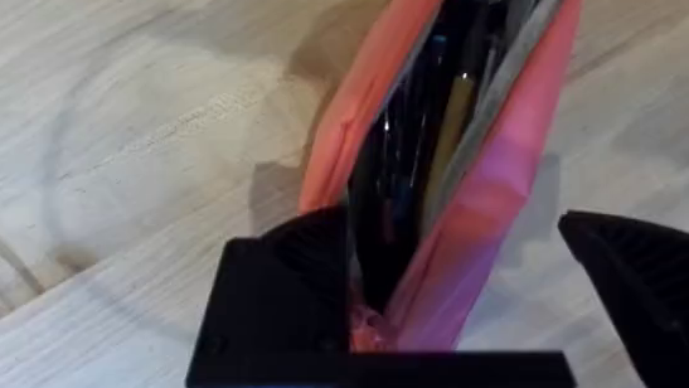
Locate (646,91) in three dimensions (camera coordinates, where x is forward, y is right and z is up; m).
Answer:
(0.283, 0.189, 0.064)

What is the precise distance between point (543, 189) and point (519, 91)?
0.109 metres

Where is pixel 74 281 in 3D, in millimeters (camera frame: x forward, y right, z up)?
(255, -147, -48)

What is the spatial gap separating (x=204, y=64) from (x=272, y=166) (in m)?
0.064

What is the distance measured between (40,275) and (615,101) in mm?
348

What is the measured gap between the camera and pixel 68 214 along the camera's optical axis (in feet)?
0.813

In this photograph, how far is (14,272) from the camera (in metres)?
0.249

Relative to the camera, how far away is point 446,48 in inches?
8.80

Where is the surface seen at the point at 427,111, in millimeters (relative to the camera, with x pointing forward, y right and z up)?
(223, 41, 40)

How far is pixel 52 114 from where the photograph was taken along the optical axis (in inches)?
9.35

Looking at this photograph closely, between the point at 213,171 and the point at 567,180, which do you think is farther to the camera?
the point at 567,180

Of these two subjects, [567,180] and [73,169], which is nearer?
[73,169]

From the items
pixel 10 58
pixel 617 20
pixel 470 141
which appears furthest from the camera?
pixel 617 20

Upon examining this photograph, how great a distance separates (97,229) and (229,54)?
0.388 ft

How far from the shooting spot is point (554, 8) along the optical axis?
202 mm

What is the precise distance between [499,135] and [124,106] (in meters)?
0.188

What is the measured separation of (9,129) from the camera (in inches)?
9.30

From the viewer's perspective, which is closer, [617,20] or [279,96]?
[279,96]

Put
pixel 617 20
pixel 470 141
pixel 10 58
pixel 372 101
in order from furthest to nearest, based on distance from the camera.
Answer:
pixel 617 20, pixel 10 58, pixel 470 141, pixel 372 101

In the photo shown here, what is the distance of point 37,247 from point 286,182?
0.136 metres

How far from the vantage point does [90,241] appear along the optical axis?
0.826 ft

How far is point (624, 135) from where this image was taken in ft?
0.938

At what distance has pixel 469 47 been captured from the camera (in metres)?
0.219
